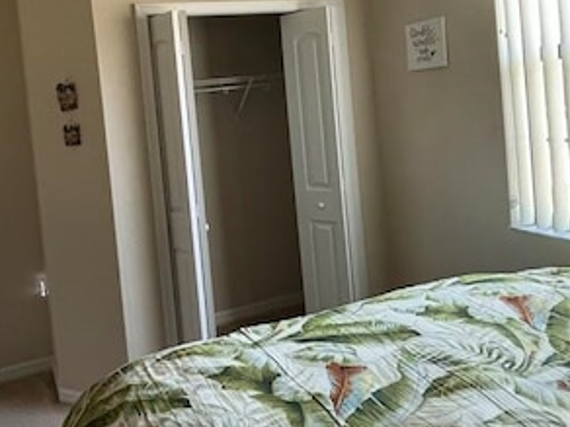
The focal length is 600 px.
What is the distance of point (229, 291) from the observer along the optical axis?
13.3 ft

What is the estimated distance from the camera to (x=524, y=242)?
2.80 m

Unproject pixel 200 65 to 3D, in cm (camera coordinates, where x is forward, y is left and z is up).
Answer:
(368, 55, 95)

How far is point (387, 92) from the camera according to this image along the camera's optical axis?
3.37m

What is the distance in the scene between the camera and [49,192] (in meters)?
2.89

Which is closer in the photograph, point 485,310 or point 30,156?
point 485,310

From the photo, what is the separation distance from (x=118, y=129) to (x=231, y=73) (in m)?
1.23

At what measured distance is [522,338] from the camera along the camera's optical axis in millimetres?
1804

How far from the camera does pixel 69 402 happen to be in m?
3.07

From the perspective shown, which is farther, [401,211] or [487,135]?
[401,211]

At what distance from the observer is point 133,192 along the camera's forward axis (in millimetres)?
2861

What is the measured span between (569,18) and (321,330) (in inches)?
62.0

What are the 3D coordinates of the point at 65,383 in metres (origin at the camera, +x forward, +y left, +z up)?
(3.08, 1.14, -0.86)

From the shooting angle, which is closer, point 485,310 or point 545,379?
point 545,379

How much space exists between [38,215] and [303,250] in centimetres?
156

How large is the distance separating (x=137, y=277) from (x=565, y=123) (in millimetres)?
1987

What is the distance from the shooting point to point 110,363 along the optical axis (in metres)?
2.99

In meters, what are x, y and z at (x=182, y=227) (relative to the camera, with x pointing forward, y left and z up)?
(2.80, 0.49, -0.06)

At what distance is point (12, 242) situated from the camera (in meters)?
3.27

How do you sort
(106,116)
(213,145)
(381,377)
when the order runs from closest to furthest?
(381,377)
(106,116)
(213,145)

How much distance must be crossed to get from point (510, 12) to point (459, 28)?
10.8 inches

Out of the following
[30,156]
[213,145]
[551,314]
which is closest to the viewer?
[551,314]

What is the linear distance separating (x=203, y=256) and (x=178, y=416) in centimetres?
144
